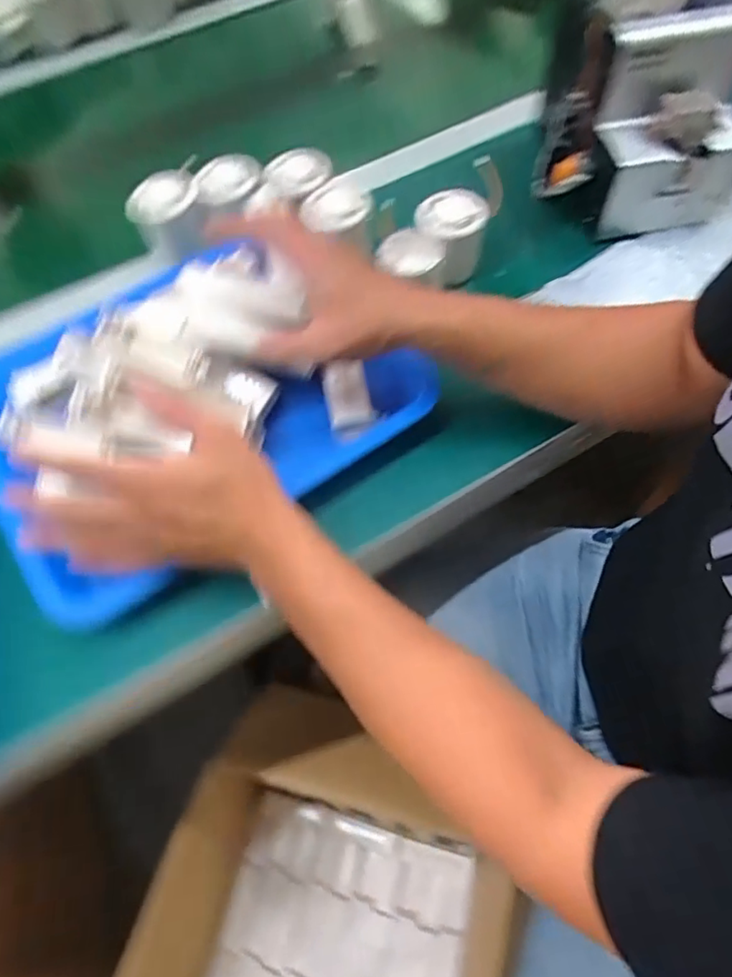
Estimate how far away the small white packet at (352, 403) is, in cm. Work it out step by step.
Endpoints: (338, 361), (356, 434)
True size ≈ 5.8 cm
Size in the image = √((356 - 338)² + (434 - 361)²) = 75 px
Focal length ≈ 570 px
Distance from the camera = focal length × true size / size in the image = 570 × 5.8 / 75 = 44.1 cm
